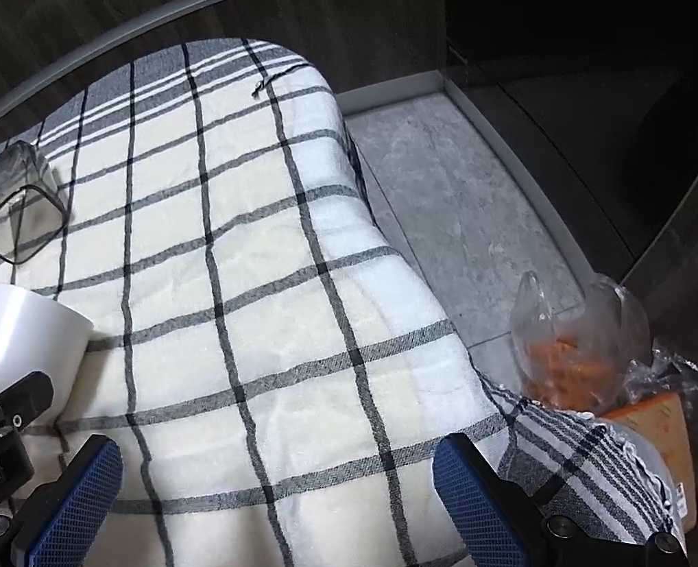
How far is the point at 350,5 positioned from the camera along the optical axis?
706 mm

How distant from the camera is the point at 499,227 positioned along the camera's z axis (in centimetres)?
80.1

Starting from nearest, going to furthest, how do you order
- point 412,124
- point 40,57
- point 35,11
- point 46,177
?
point 46,177, point 35,11, point 40,57, point 412,124

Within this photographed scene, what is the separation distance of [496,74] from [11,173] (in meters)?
0.760

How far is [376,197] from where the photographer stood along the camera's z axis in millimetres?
870

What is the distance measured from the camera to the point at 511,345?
2.255 ft

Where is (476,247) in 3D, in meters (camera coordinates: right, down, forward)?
(0.247, -0.072, 0.787)

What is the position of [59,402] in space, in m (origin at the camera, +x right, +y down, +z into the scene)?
(-0.151, 0.061, 0.179)

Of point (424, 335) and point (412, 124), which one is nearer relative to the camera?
point (424, 335)

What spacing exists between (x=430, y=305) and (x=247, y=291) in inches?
3.79

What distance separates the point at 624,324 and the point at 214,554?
51.2 centimetres

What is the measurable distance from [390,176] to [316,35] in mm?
337

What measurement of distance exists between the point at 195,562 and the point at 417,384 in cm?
13.4

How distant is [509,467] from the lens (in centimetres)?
15.9

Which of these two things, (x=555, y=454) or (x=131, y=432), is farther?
(x=131, y=432)

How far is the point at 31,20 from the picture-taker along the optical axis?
1.553 feet

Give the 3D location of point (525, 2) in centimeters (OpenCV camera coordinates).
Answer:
(28.1, -41.9, 48.9)

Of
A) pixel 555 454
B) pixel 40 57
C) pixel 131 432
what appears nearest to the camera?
pixel 555 454

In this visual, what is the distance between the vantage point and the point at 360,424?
183 mm

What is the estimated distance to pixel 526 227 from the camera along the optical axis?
79.2cm

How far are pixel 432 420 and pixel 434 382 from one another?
17mm

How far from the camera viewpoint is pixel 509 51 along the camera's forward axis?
60.6 cm

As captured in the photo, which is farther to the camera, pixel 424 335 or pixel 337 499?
pixel 424 335
